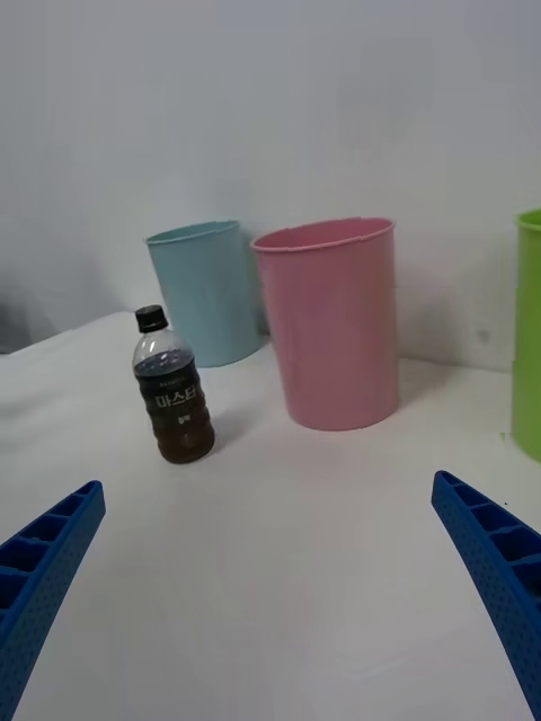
Question: I want to know how far pixel (499, 54) is from the camera.
Answer: 17.7 in

Question: Could you estimate how far pixel (453, 265) is from the camera?
Answer: 22.6 in

Question: Which is more close to camera, pixel (423, 579) or pixel (149, 133)?
Answer: pixel (423, 579)

Question: Tell me how far into the scene pixel (109, 423) sits, measured from the camera.
Answer: 25.2 in

